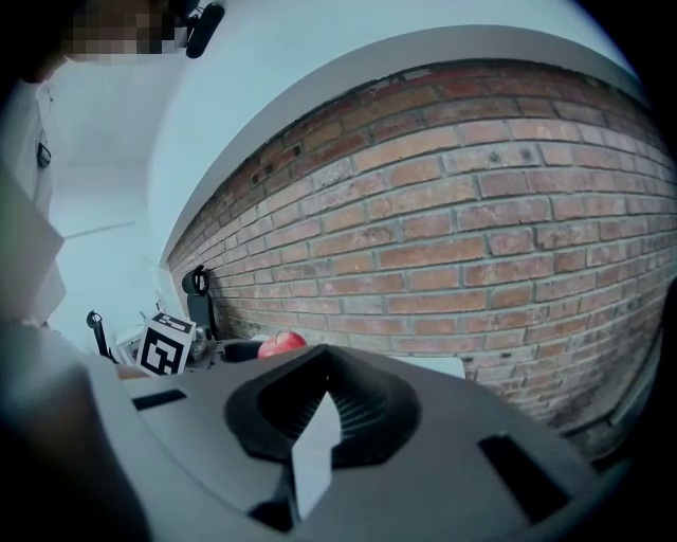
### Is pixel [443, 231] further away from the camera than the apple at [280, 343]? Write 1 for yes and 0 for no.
1

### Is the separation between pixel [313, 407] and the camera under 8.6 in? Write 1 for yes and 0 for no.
1

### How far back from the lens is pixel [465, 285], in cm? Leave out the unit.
28.5

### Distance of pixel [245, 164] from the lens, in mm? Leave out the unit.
474

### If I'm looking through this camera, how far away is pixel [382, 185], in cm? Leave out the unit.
31.7

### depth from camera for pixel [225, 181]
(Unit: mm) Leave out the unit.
548

